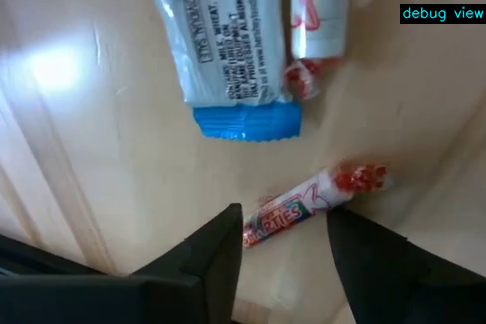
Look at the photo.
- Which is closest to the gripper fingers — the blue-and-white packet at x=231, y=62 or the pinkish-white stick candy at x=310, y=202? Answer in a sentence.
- In the comparison of the blue-and-white packet at x=231, y=62 and the pinkish-white stick candy at x=310, y=202, the gripper's nearest is the pinkish-white stick candy.
